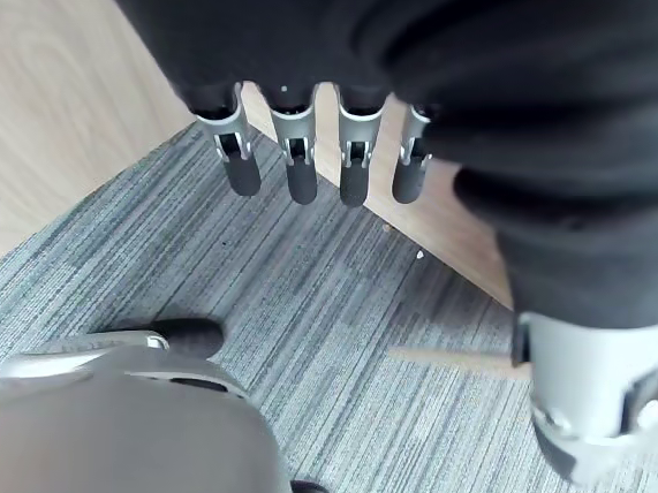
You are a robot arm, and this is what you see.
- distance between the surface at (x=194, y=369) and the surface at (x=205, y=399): 3.7 cm
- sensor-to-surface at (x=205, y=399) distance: 20.2 cm
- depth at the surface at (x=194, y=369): 23.4 cm
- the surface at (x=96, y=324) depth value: 52.4 cm
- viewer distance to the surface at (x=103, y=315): 52.9 cm
